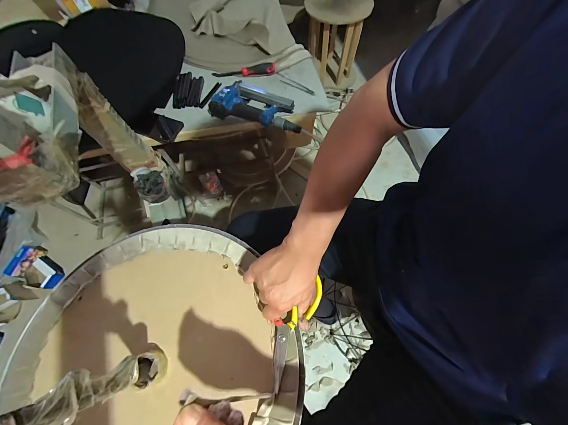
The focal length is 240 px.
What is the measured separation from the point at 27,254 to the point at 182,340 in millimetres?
1118

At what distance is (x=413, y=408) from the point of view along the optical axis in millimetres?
361

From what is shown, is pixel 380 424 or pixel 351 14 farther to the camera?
pixel 351 14

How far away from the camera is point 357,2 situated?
3.320 ft

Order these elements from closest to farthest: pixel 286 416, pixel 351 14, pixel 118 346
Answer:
pixel 286 416
pixel 118 346
pixel 351 14

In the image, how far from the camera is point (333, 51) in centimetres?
134.7

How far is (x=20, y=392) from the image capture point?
1.231ft

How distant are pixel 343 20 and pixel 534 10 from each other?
3.602ft

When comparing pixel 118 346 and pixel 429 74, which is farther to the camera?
pixel 118 346

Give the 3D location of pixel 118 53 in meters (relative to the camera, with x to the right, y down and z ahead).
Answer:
(-0.655, -0.629, 0.951)

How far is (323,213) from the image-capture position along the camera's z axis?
347 mm

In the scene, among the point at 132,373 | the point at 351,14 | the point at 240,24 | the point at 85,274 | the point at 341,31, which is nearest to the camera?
the point at 132,373

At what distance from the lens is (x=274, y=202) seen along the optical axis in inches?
45.17

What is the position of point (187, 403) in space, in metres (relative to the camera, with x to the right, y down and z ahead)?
(-0.089, 0.177, 0.223)

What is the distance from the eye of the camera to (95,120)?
48.1 centimetres

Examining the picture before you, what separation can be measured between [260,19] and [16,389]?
46.25 inches

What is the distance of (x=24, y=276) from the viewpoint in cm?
101.2

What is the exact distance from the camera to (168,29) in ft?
2.81

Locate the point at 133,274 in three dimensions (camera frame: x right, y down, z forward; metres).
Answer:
(-0.284, 0.117, 0.453)

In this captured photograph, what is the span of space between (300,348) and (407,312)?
181 mm

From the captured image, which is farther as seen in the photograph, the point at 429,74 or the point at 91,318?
the point at 91,318

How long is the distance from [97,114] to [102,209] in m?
0.83

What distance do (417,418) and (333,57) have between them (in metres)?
1.62
